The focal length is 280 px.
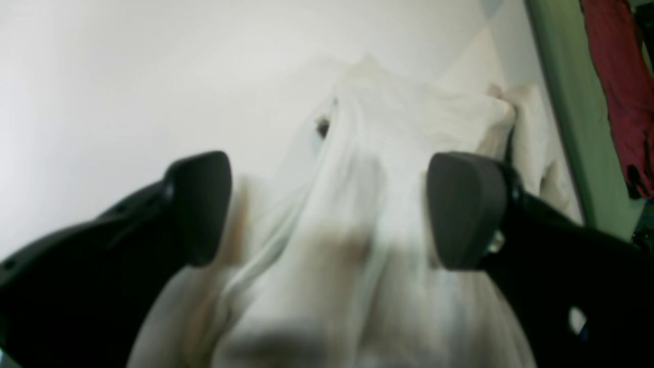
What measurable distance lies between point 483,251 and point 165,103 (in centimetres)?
13.8

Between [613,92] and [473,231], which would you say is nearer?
[473,231]

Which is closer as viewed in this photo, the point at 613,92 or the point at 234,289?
the point at 234,289

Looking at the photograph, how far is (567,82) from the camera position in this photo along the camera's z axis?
1.178 feet

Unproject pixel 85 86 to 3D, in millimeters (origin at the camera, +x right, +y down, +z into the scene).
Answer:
(-100, -41, 110)

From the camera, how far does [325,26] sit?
0.18 meters

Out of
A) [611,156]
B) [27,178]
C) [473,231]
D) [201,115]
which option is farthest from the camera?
[611,156]

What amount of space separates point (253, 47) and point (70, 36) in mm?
76

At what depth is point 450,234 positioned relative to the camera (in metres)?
0.08

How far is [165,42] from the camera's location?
0.420 ft

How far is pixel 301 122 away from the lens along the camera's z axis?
16.0cm

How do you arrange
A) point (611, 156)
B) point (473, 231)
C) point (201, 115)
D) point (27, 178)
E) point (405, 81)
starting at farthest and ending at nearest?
point (611, 156)
point (405, 81)
point (201, 115)
point (27, 178)
point (473, 231)

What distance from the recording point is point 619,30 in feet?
1.66

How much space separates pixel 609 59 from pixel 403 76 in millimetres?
498

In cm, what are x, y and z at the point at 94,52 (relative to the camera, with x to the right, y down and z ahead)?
(-9.9, -5.6, 11.3)

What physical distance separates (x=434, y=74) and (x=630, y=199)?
483mm

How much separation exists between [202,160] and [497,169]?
0.08 meters

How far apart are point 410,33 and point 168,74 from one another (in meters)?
0.18

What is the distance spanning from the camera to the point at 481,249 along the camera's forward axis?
0.242ft

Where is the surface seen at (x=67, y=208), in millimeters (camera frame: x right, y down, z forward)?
(-100, 8, 103)

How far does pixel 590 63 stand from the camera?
411 millimetres

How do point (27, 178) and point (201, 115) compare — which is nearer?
point (27, 178)

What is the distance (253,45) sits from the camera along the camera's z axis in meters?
0.15
